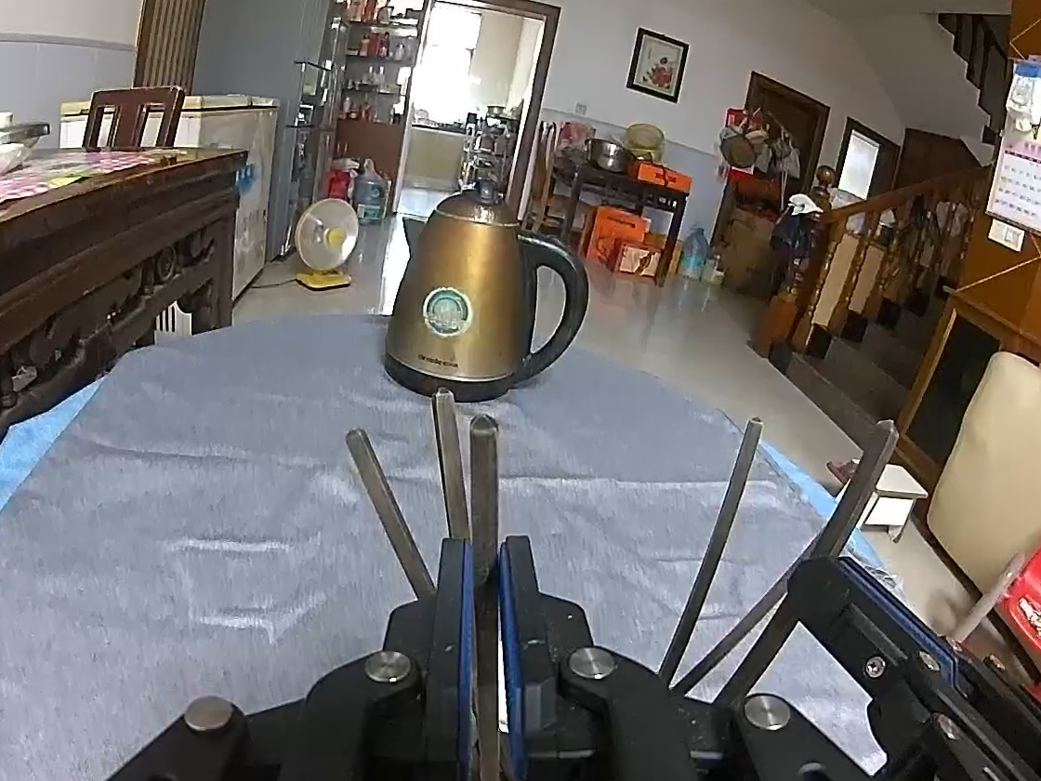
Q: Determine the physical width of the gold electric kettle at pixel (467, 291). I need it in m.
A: 0.202 m
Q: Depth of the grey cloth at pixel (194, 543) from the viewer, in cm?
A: 37.0 cm
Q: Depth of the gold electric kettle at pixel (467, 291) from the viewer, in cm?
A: 58.7 cm
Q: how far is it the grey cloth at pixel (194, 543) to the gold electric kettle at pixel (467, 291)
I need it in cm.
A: 36.5 cm
